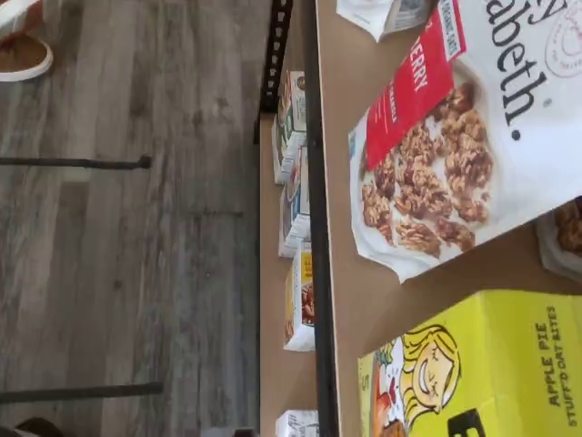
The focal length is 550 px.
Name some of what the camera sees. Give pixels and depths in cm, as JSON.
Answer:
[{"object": "tan board", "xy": [364, 291], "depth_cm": 35.7}]

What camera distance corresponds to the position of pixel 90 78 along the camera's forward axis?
124.2 centimetres

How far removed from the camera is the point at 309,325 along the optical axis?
80.6cm

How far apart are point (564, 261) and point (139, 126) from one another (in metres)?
1.025

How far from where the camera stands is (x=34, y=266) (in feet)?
3.465

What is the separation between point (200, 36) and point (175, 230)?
510mm

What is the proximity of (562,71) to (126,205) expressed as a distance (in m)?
1.020

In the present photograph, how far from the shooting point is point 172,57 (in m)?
1.295

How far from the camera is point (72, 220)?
110.3 centimetres

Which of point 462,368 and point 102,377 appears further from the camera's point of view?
point 102,377

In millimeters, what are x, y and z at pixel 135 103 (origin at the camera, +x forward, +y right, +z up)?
(1230, -366, 279)

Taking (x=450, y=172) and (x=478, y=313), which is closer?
(x=478, y=313)

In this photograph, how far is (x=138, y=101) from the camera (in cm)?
123.4

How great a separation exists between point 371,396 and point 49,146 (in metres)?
1.062

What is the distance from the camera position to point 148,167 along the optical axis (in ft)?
3.845

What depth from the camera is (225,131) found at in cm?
123.2

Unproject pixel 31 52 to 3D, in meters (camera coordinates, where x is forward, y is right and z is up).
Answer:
(1.204, -0.584, 0.384)

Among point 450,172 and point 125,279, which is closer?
point 450,172
